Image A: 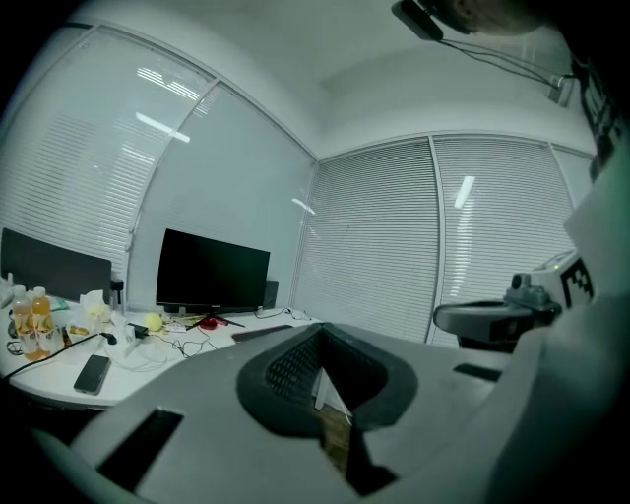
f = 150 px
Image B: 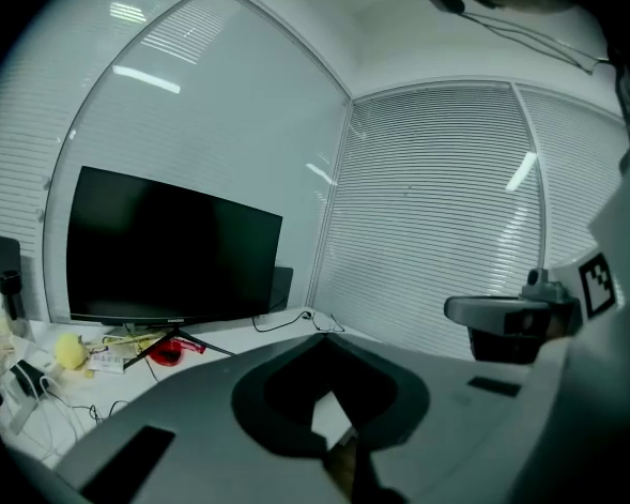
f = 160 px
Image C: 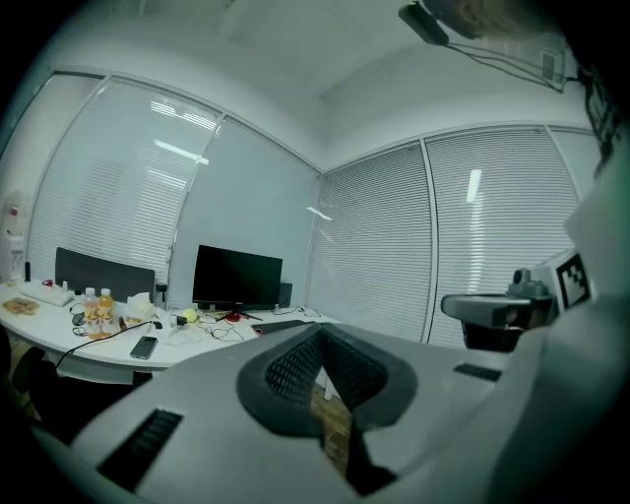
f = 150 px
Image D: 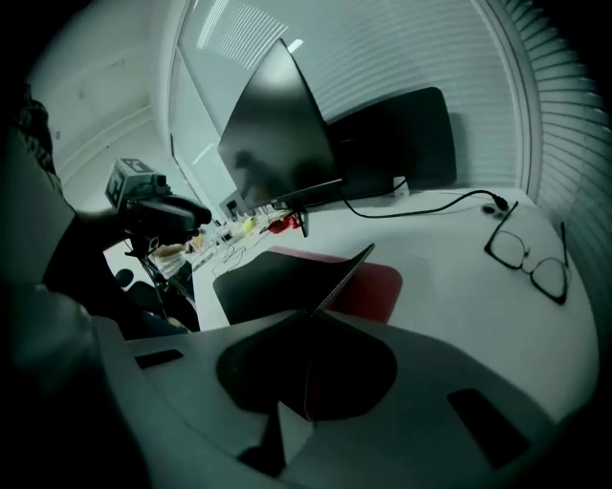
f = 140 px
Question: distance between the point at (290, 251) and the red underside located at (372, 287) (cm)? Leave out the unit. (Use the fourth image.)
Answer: 24.7

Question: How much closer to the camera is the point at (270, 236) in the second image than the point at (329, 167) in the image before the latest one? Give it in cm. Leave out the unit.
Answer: 113.7

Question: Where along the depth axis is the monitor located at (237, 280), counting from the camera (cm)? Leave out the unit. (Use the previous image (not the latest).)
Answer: 93.6

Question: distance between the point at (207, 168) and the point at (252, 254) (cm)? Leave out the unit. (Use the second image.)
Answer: 36.9

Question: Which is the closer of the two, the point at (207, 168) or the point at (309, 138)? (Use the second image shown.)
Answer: point at (207, 168)

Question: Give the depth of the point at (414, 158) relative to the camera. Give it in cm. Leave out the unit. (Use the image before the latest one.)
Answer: 102.4

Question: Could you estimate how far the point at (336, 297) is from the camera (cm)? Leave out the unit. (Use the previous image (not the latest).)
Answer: 134.3

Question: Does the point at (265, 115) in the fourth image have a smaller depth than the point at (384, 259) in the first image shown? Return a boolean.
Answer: True

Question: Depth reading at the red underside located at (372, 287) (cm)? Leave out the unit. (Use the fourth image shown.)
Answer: 19.1

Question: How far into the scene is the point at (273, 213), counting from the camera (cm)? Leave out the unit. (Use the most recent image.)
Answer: 87.6

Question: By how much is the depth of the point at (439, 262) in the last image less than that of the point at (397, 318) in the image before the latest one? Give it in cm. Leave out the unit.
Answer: 78.0

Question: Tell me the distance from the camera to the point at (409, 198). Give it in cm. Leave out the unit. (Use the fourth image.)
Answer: 33.8

